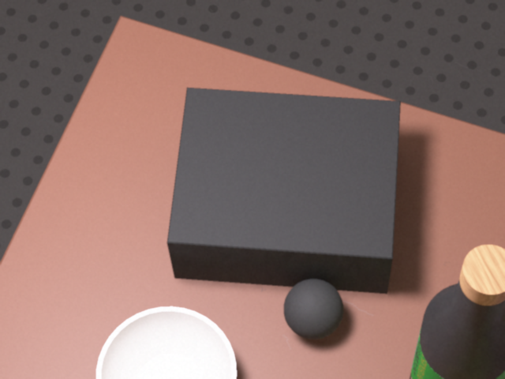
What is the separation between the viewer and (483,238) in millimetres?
1032

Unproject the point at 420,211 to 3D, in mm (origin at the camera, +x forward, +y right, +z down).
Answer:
(1043, 126, 16)

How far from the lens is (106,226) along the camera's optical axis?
1.046 metres

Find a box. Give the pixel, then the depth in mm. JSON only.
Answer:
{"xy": [285, 189], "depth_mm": 980}

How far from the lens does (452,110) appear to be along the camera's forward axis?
1767 mm

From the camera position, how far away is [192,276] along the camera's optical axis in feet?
3.341

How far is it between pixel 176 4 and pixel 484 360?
1100 mm

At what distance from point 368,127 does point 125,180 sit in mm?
194

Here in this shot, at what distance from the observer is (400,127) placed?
107.4 centimetres

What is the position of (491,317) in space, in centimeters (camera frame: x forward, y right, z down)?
(80.0, 13.7, 7.4)

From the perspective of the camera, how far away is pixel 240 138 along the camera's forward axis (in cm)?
99.9

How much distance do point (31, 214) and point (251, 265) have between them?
0.595 feet

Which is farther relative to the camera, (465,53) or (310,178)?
(465,53)

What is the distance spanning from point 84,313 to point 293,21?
0.892 m

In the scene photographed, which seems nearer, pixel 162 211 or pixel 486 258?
pixel 486 258

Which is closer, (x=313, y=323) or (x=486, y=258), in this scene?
(x=486, y=258)

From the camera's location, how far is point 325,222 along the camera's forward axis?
3.177 feet

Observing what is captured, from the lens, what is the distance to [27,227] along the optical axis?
3.435ft
